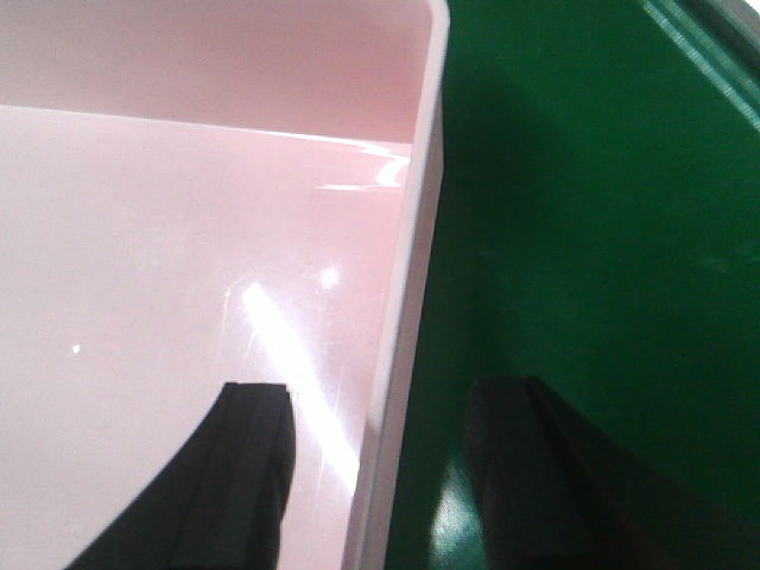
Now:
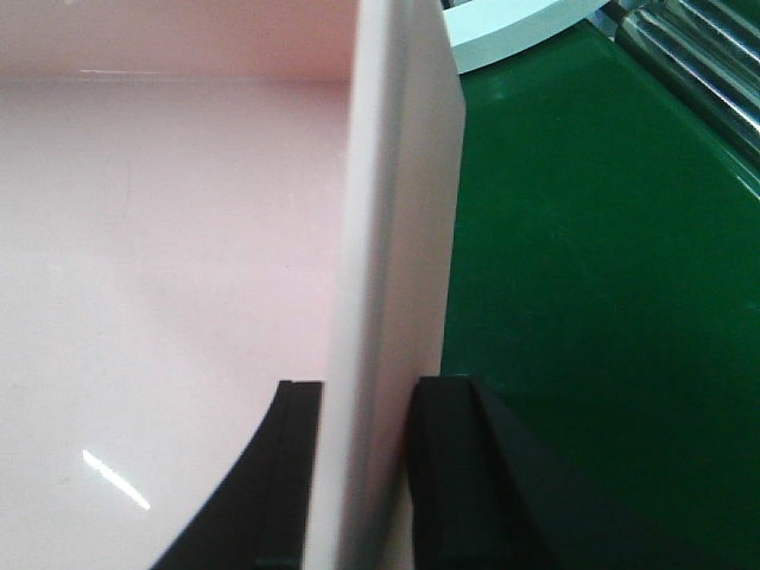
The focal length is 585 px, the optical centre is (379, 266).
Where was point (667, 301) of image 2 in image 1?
[628, 256]
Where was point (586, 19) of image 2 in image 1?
out of view
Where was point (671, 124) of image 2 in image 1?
out of view
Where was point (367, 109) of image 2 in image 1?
moved
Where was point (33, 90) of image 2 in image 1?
out of view
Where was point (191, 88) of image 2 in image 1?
out of view
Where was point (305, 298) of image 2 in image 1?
out of view
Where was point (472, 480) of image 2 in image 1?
on the gripper
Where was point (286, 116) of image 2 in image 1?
out of view
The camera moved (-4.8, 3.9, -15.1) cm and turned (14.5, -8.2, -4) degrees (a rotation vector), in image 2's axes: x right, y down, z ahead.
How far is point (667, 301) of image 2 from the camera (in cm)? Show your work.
Match in image 1: (628, 256)
Lens distortion: small
Without the rotation = (628, 256) rotated by (-14.5, 8.2, 4) degrees = (740, 435)
Shift in y = 435 - 301 = 134 px
Pixels from centre = 435 - 266 = 169 px
Depth = (focal length · move down - pixels from centre · move ahead) / shift = (585 · 3.9 - 169 · (-15.1)) / 134 = (2281.5 - (-2551.9)) / 134 = 4833.4 / 134 = 36.1 cm
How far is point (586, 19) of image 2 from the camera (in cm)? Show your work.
Match in image 1: out of view, so can't triangulate
Depth ≈ 48.2 cm
